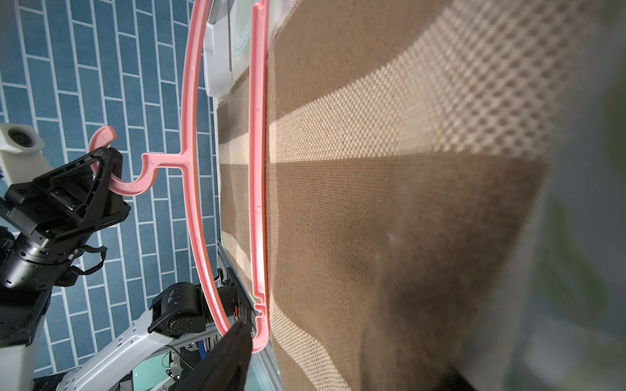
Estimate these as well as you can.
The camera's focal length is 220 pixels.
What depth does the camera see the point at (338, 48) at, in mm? In this image, the depth of the point at (338, 48) is roughly 100 millimeters.
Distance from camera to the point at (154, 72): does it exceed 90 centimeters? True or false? False
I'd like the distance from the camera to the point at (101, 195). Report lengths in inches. The point at (101, 195) lies at roughly 10.1 inches from the camera.
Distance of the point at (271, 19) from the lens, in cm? Along the camera's viewing axis, the point at (271, 19) is 16.9 centimeters out.
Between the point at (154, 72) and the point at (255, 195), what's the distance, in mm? The direct distance between the point at (154, 72) and the point at (255, 195) works out to 648 millimeters.
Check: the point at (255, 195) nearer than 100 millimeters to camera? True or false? False
